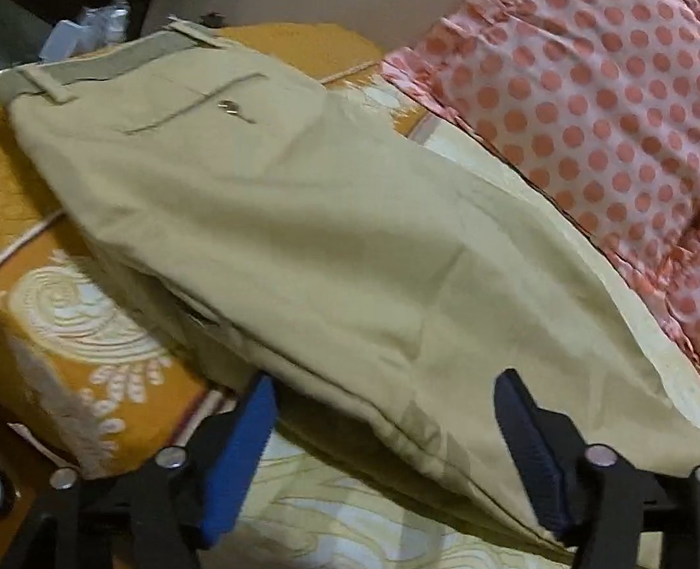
### At what distance from the camera does pixel (636, 173) appear?
A) 619mm B) 410mm
B

### Distance of pixel (167, 168) from the lens?
A) 76mm B) 40mm C) 21mm D) 143mm
D

### Say how much deeper pixel (460, 120) sits than pixel (534, 468).
A) 384mm B) 620mm
A

### in the picture how much farther away pixel (251, 521) is than pixel (530, 463)
No need to be exact.
28mm

